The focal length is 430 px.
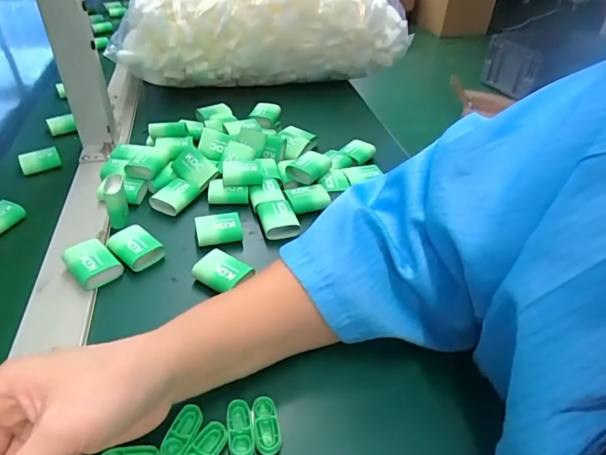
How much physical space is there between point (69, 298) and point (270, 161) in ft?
0.833

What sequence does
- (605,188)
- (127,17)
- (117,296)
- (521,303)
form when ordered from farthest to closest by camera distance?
(127,17)
(117,296)
(521,303)
(605,188)

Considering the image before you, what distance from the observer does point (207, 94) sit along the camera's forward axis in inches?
26.30

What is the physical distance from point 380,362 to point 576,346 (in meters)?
0.142

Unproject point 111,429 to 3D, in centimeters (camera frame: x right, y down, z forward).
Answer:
(-9.3, 9.8, 20.7)

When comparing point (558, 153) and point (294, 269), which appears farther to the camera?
point (294, 269)

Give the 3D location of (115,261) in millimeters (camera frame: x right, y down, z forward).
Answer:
(-159, 29, 358)

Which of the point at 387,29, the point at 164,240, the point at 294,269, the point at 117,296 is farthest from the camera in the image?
the point at 387,29

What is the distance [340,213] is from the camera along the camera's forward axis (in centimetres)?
31.2

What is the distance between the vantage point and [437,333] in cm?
30.8

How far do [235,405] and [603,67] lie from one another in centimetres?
29.8

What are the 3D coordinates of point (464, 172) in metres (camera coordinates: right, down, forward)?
(0.095, -0.032, 0.264)

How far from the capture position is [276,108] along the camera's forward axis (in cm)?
56.6

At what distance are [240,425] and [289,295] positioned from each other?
0.282ft

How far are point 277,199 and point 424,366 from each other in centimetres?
20.8

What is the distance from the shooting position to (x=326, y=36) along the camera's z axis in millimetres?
627

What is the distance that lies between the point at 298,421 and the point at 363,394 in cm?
5.0

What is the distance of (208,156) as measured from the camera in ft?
1.603

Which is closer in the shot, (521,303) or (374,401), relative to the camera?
(521,303)

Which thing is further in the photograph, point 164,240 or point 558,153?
point 164,240

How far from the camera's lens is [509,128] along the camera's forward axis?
265 mm

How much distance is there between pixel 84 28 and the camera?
0.439 m

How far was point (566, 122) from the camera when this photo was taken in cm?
23.3
